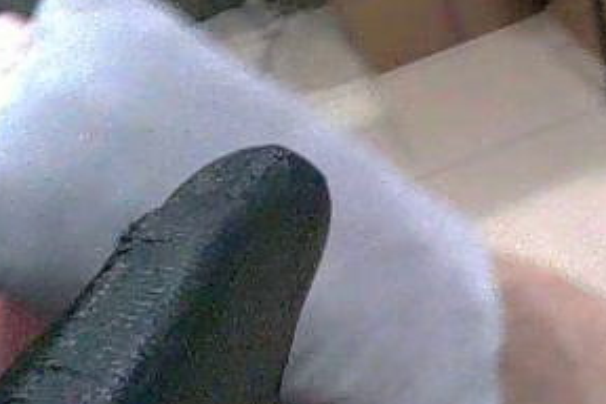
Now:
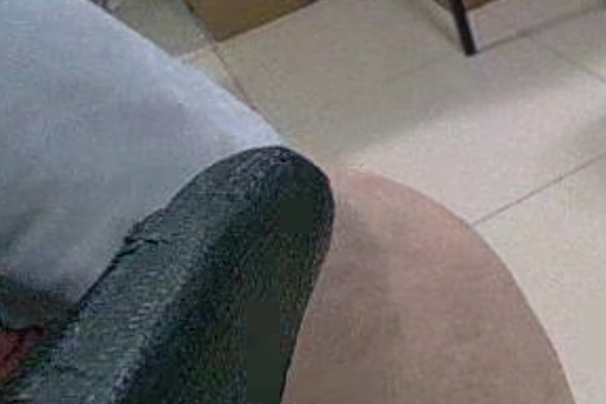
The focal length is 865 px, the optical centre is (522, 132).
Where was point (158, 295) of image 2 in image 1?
on the gripper
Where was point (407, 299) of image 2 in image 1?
out of view
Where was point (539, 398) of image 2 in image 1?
out of view
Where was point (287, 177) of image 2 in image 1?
on the gripper
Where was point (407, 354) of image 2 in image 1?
out of view
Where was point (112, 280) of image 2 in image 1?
on the gripper
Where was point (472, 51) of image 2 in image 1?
out of view
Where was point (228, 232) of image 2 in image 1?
on the gripper
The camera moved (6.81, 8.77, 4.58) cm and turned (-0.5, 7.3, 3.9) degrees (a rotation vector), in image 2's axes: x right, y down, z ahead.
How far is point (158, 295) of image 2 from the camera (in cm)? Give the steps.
In image 1: it moves with the camera, so can't triangulate
Depth by eye ≈ 6.8 cm
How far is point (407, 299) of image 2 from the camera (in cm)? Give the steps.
In image 1: out of view, so can't triangulate
Depth by eye ≈ 57.3 cm
